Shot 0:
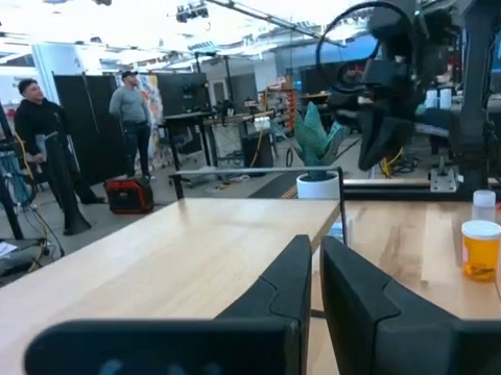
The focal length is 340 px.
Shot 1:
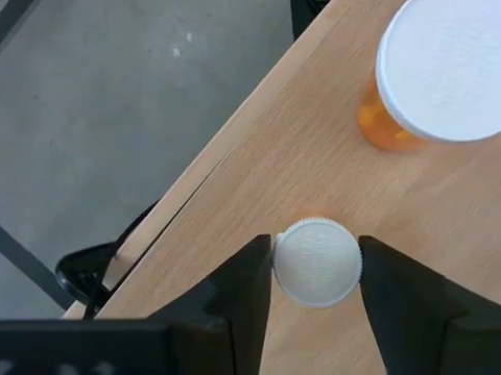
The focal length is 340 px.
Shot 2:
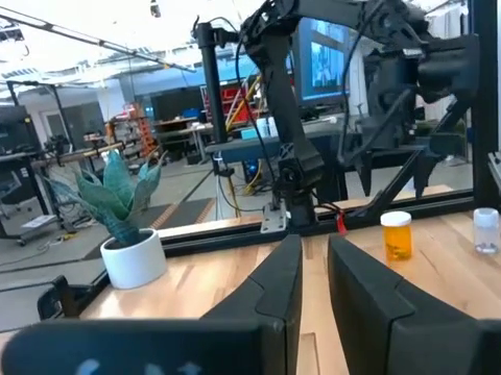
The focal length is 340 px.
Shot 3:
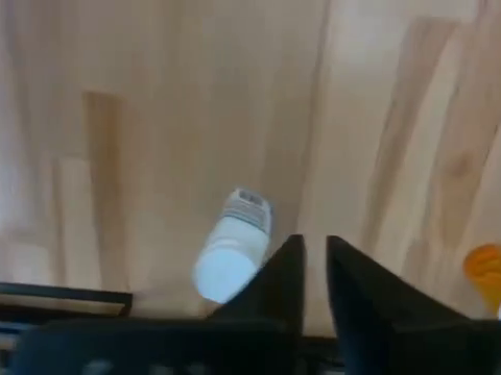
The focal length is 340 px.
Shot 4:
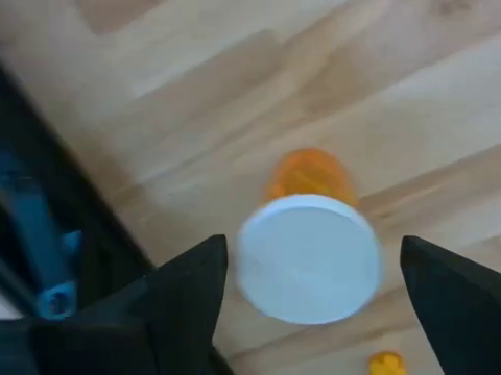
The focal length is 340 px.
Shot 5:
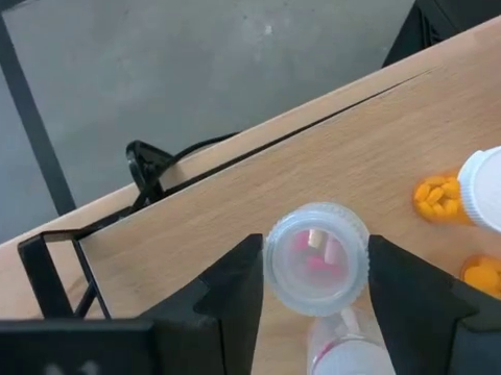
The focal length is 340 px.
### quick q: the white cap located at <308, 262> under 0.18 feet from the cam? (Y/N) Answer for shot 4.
N

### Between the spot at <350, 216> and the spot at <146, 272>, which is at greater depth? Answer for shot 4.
the spot at <146, 272>

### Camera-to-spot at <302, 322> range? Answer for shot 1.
~0.5 feet

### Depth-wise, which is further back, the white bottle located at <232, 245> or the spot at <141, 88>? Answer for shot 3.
the spot at <141, 88>

